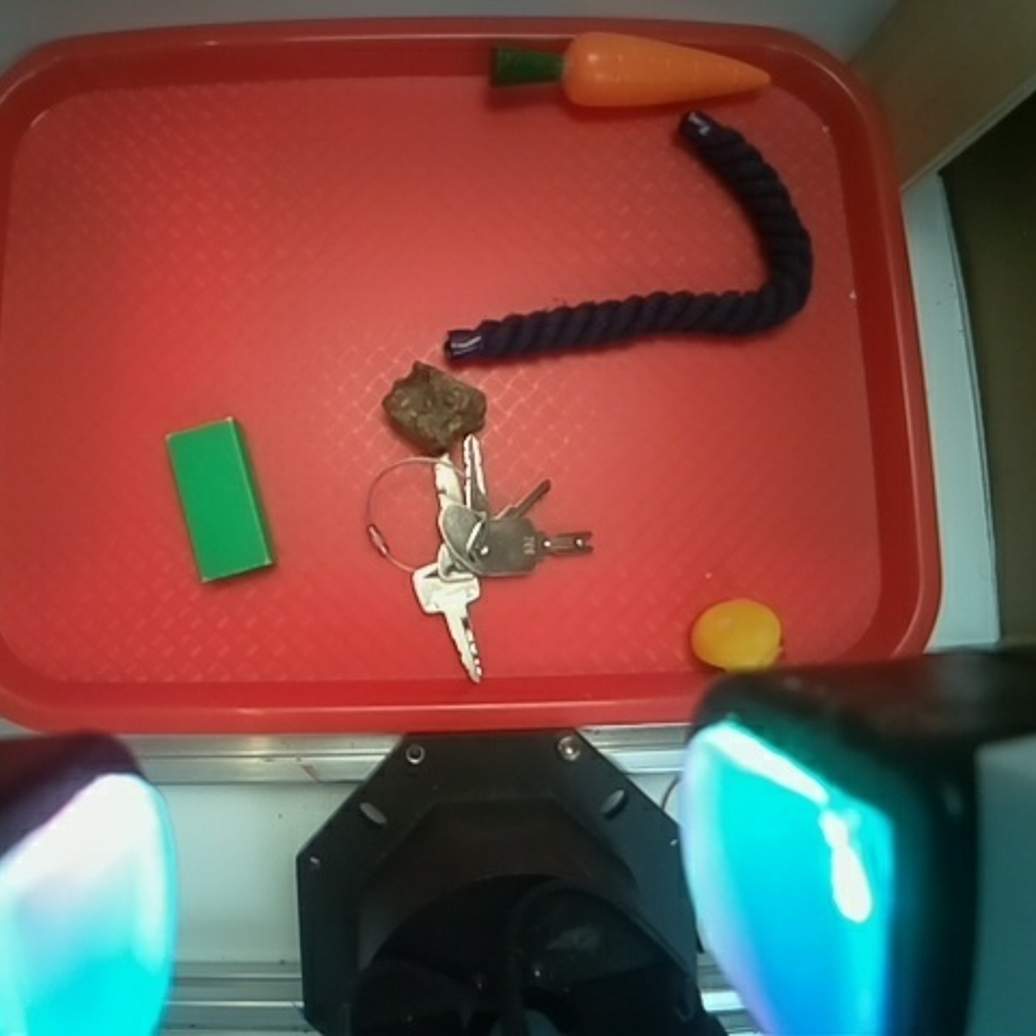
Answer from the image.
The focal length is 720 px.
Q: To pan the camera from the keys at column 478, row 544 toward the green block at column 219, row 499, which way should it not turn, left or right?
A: right
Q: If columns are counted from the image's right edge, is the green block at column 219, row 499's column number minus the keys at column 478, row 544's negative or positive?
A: positive
